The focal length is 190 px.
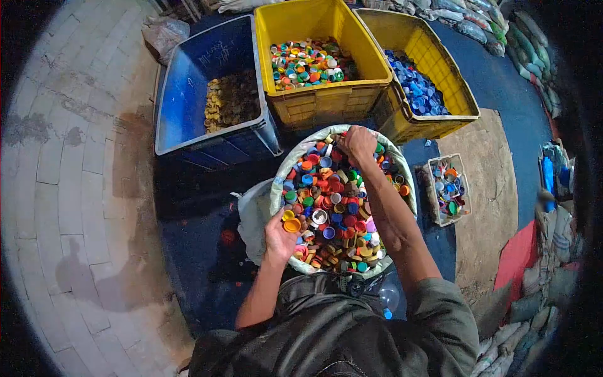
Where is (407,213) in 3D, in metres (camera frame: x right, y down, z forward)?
(0.215, 0.046, 0.322)

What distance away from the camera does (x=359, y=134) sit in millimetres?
454

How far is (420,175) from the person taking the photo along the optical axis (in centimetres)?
120.7

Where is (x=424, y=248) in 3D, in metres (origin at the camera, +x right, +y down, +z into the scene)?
(0.224, 0.102, 0.268)

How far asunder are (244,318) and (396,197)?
43.0 cm

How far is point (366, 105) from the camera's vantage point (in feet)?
2.207

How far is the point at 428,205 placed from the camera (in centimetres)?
119.4

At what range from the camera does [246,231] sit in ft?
2.844

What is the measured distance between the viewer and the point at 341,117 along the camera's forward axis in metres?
0.772

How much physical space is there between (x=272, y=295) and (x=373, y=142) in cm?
44.8

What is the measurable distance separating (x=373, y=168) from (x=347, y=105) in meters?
0.354

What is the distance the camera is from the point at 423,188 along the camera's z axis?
1195mm

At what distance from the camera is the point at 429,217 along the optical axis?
1.198 meters

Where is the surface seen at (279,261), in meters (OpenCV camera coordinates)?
(-0.036, 0.160, 0.407)

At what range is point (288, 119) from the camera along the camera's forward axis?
2.312 feet
